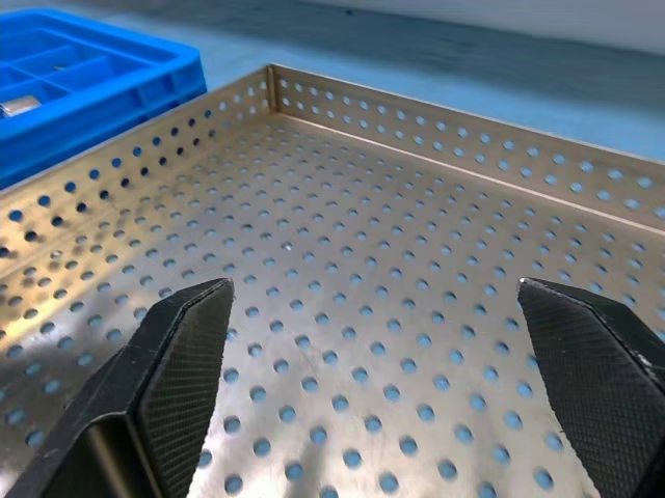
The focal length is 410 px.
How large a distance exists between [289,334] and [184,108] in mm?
178

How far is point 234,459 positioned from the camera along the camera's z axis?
0.483 feet

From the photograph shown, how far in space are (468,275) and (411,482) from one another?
0.10 metres

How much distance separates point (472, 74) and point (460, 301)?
0.863 ft

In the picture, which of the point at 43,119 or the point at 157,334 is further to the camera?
the point at 43,119

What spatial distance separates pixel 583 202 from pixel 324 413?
198 millimetres

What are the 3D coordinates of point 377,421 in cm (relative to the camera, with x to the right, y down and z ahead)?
(1.9, 6.6, 15.6)

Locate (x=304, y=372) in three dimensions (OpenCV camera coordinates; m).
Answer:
(-0.009, 0.052, 0.170)

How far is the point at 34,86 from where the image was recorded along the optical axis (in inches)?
12.10

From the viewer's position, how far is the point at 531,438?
0.15m

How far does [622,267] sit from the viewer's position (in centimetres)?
20.7

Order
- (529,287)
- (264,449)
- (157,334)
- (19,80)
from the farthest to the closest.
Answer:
(19,80), (264,449), (529,287), (157,334)

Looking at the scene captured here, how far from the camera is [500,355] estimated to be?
0.569 ft

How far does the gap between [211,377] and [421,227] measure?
17.1 cm

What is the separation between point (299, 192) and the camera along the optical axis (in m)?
0.26

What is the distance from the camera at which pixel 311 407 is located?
0.525 ft

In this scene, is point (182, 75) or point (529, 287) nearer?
point (529, 287)

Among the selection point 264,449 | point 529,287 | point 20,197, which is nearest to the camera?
point 529,287

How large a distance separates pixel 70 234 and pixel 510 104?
1.072ft

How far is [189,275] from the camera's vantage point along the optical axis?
8.33 inches

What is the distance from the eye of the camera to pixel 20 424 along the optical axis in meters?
0.16

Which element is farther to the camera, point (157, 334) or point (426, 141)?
point (426, 141)

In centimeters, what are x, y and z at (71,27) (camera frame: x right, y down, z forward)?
(-22.1, -19.1, 35.0)
